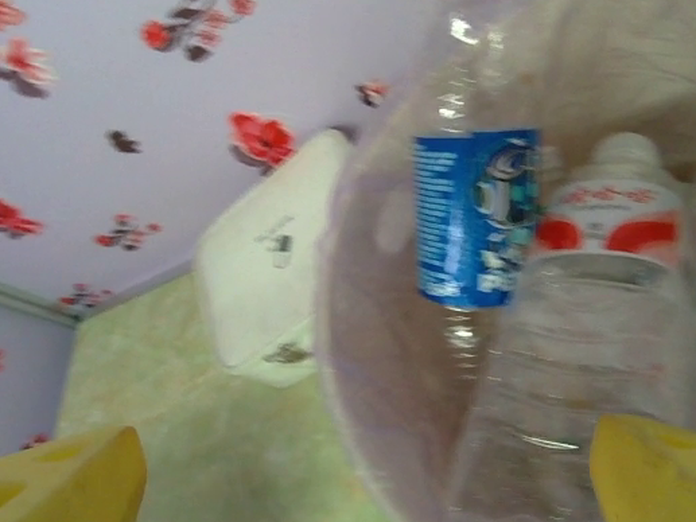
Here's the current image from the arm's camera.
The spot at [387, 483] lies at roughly 194 mm from the camera.
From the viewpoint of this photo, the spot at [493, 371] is 183 mm away.
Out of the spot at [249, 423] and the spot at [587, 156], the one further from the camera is the spot at [249, 423].
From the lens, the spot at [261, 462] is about 608 mm away.
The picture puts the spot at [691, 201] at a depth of 206 mm.
